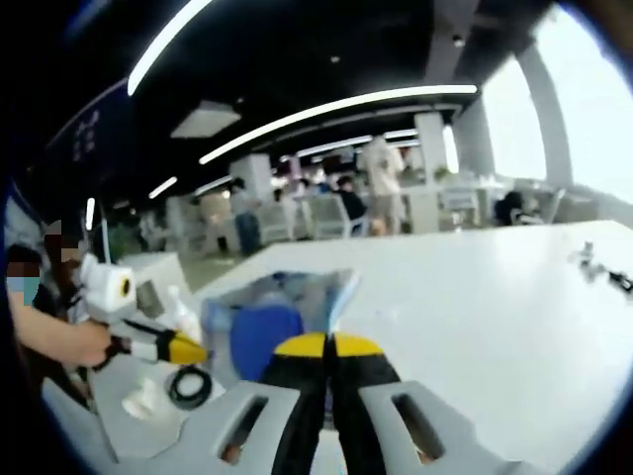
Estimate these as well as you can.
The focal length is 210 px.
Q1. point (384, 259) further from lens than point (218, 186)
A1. no

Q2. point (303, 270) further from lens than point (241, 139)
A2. no

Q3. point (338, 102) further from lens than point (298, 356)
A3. yes

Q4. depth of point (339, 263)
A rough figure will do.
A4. That's 774 millimeters.

